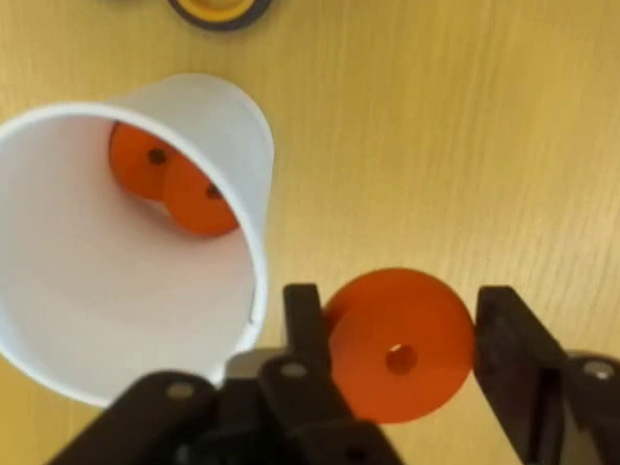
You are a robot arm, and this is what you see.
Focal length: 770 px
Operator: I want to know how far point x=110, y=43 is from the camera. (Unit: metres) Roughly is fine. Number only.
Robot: 0.28
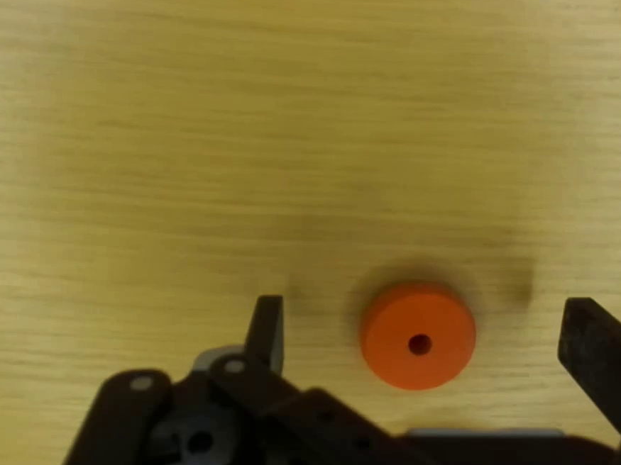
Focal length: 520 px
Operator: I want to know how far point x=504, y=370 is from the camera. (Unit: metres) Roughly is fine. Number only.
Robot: 0.18
